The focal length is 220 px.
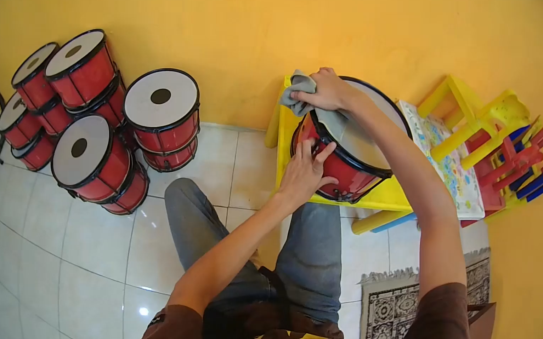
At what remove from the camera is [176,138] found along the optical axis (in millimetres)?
720

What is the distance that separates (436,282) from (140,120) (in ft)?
2.508

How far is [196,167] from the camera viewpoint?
3.162 ft

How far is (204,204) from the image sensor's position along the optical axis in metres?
0.584

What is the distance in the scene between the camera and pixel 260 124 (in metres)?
1.047

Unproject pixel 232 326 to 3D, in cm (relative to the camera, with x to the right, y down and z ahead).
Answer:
(-7.6, 31.4, 34.8)

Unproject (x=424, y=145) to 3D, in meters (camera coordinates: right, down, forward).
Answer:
(0.587, -0.095, 0.681)

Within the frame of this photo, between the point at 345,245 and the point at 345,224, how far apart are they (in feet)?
0.311

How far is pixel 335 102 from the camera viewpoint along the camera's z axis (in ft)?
1.223

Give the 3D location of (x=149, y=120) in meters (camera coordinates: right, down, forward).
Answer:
(-0.365, -0.150, 0.572)

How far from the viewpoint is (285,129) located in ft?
2.001

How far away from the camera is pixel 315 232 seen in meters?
0.528

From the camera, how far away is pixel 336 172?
0.464 meters

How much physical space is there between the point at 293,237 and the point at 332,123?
338mm

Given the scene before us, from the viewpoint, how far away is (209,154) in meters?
0.981
